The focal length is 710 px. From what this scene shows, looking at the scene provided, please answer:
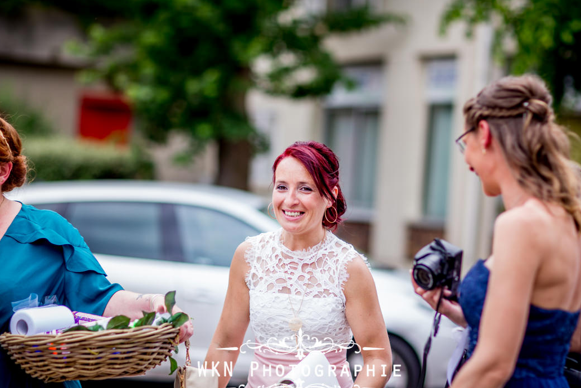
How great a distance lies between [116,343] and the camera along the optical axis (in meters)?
2.29

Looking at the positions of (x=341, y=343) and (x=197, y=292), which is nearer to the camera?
(x=341, y=343)

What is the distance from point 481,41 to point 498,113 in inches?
392

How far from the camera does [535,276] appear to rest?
6.63 feet

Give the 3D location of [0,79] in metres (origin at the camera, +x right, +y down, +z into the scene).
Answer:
(-6.85, -2.70, 16.83)

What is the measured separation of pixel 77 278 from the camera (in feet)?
9.14

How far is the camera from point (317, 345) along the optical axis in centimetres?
280

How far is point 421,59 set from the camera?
13352 millimetres

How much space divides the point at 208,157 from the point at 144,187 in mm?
12335

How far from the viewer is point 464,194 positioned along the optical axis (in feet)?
39.8

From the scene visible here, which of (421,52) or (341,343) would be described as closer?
(341,343)

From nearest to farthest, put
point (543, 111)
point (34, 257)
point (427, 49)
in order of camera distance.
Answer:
1. point (543, 111)
2. point (34, 257)
3. point (427, 49)

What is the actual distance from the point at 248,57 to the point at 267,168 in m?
7.66

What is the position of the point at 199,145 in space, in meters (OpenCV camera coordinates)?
(-1.46, -0.78, 11.31)

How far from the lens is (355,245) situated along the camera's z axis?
14.4m

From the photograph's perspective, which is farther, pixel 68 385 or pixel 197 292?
pixel 197 292

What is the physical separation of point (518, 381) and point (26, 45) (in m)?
16.3

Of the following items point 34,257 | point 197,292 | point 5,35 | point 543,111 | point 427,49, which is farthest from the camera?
point 5,35

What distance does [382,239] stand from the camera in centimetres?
1381

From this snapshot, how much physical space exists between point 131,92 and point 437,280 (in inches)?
367

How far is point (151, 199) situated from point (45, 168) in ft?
30.1

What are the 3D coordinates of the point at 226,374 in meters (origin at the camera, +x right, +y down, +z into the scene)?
(-0.26, 0.75, 2.91)

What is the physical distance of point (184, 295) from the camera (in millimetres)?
5574
